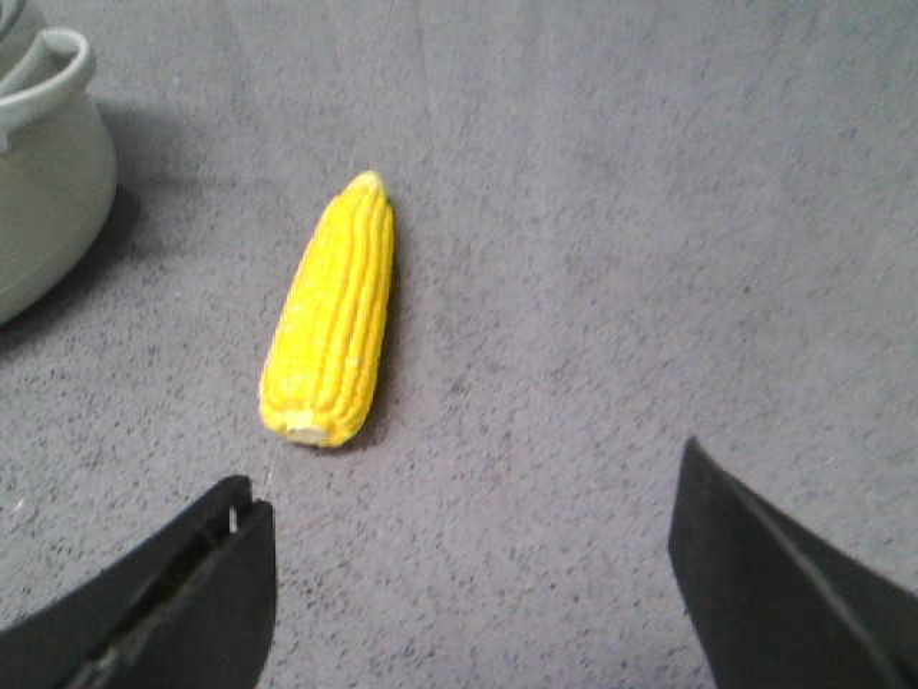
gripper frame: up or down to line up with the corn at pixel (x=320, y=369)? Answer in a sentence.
For pointing at the corn at pixel (x=320, y=369), the required vertical shift in the gripper frame is down.
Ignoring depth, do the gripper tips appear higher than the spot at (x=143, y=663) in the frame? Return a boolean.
True.
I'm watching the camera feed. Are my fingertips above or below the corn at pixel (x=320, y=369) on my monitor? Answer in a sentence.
The fingertips appear below the corn at pixel (x=320, y=369) in the frame.
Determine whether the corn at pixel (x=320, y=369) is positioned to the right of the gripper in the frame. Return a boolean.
false
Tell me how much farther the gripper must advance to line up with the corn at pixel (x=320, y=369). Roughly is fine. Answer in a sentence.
The gripper's remaining advance to be level with the corn at pixel (x=320, y=369) is 19 cm.
